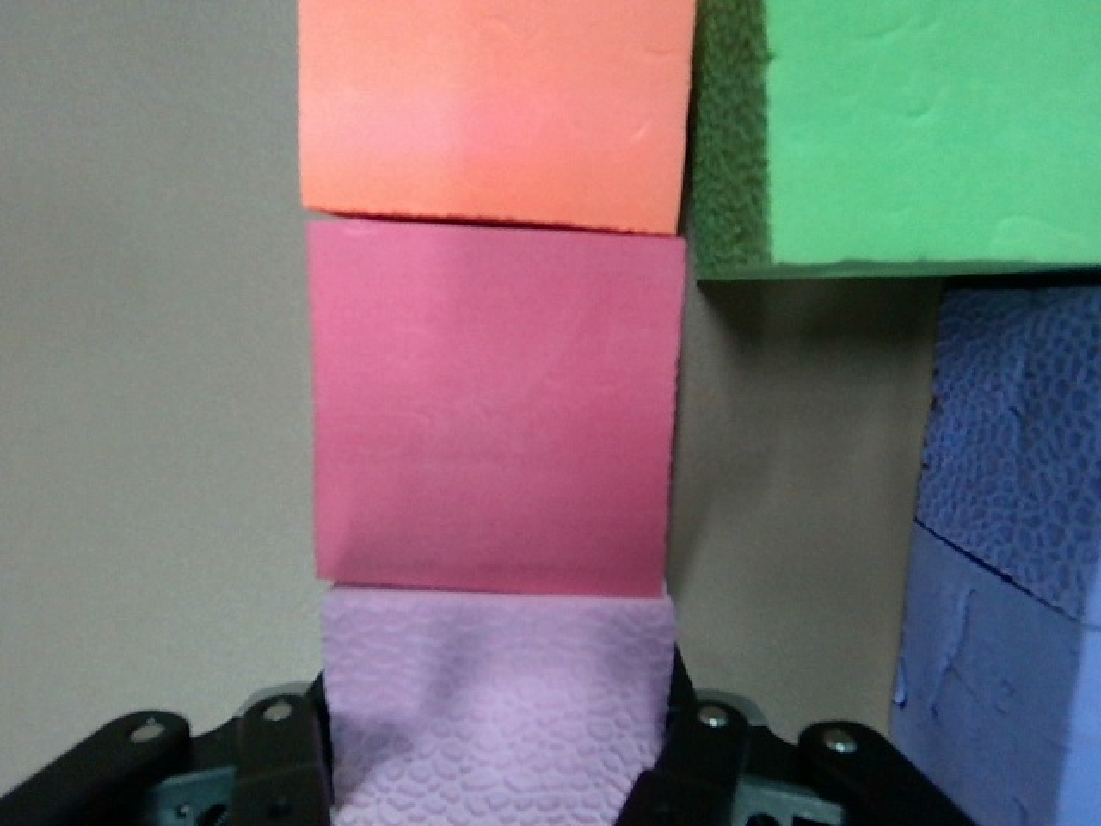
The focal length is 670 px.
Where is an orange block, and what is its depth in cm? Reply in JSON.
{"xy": [499, 104], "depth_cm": 10.0}
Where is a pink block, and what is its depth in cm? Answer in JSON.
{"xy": [499, 706], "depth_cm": 11.4}
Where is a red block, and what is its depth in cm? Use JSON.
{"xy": [491, 406], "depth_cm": 10.8}
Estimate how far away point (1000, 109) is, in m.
0.097
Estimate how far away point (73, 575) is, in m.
0.175
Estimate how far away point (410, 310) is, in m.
0.105
